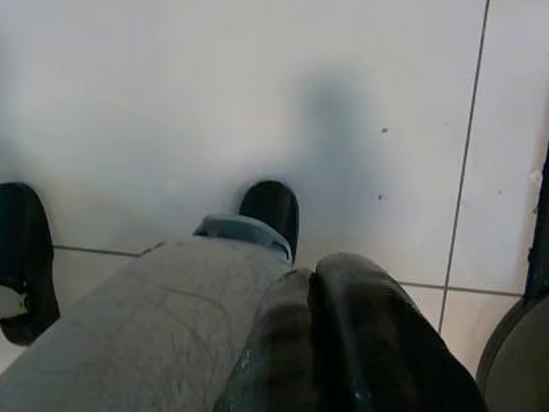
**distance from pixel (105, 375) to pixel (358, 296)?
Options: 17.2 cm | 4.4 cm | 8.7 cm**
4.4 cm

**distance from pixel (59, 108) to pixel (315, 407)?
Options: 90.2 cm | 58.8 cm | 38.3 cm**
58.8 cm

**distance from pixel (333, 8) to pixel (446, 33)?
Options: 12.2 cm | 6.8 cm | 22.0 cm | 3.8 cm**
12.2 cm

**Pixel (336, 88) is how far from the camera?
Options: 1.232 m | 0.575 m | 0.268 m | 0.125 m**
0.575 m

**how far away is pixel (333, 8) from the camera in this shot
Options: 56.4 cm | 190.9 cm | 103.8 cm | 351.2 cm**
56.4 cm

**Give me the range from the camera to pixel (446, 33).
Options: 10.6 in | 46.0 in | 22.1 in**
22.1 in

